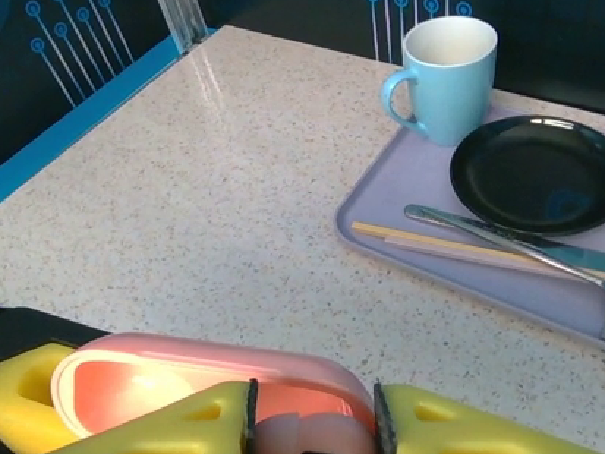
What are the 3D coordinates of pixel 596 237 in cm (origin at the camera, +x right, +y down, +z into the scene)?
(23.9, 0.9, 46.1)

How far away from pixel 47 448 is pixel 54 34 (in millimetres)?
707

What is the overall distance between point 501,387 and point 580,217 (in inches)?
6.32

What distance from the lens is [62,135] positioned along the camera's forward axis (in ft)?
2.39

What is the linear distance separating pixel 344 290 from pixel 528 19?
0.32 m

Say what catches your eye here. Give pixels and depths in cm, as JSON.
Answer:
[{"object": "lilac tray", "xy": [405, 183], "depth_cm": 54.3}]

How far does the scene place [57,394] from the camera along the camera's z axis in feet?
0.35

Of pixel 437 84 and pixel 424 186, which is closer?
pixel 437 84

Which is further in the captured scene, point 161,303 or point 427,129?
point 427,129

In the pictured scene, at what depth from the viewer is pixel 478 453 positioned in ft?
0.23

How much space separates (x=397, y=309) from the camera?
46.2 centimetres

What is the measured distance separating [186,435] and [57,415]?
0.06 meters

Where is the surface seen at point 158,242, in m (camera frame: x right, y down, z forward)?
(-0.139, 0.014, 0.560)

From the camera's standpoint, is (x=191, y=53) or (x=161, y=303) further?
(x=191, y=53)

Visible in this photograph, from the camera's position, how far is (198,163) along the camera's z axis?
629 mm

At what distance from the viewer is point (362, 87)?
2.177 feet

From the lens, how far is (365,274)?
49.1cm

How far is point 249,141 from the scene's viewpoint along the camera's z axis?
0.64 meters
